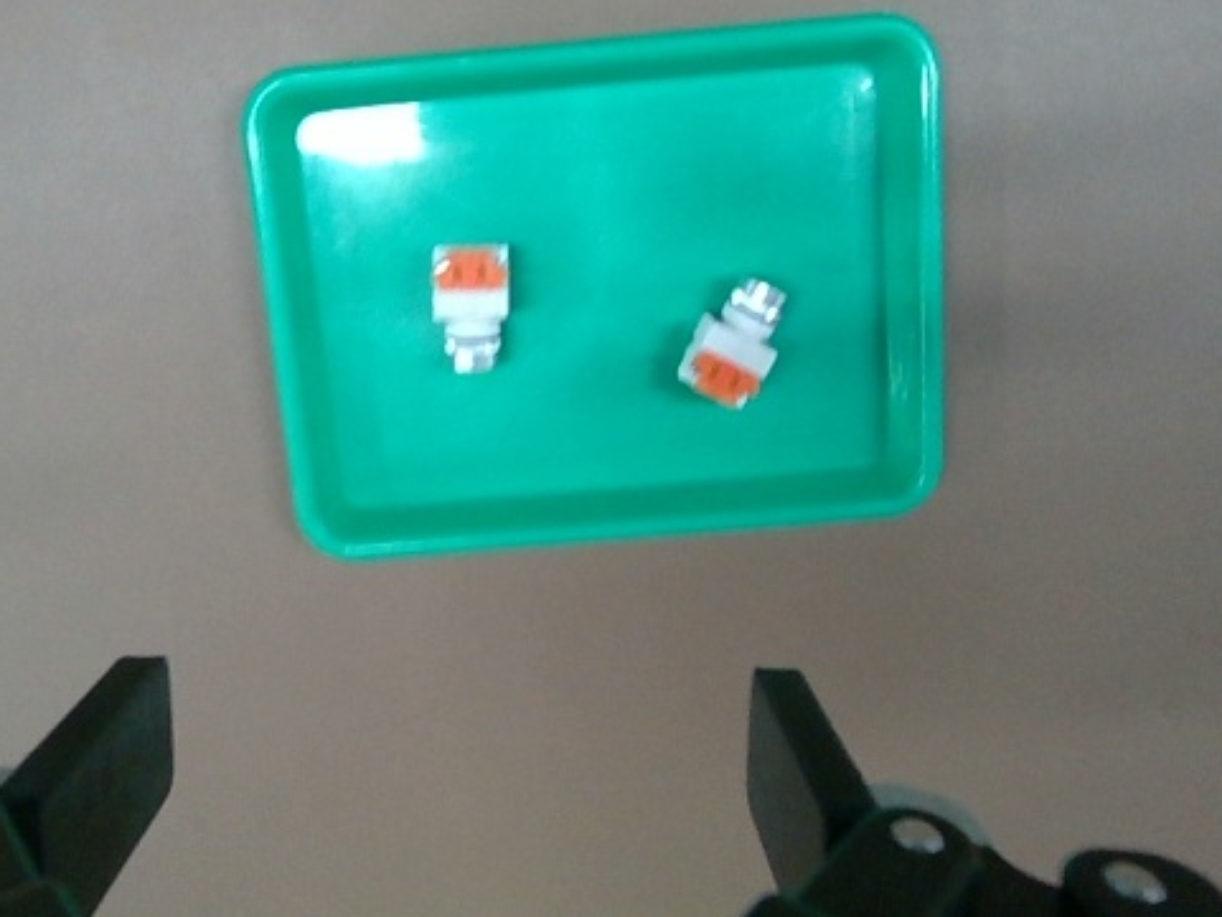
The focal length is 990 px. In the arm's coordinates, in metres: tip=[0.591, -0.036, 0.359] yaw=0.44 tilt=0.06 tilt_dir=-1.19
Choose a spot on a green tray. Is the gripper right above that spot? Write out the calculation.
Green tray: pixel (595, 191)
Spot straight below the gripper: (507, 369)
Offset right in the picture ≈ 0.048 m
Offset up in the picture ≈ 0.092 m
Picture right, in the arm's axes = (cos(yaw), sin(yaw)) = (cos(0.44), sin(0.44)) = (0.905, 0.426)
Picture up, in the arm's axes = (-sin(yaw), cos(yaw)) = (-0.426, 0.905)
Move = offset right × picture right + offset up × picture up = 0.048 × (0.905, 0.426) + 0.092 × (-0.426, 0.905) = (0.004, 0.104) m
Target = tip + move = (0.591, -0.036) + (0.004, 0.104) = (0.595, 0.068) m
Length of the move = √(0.004² + 0.104²) = 0.104 m
Lined up (within 0.02 m)? 0.104 ≥ 0.02, so no
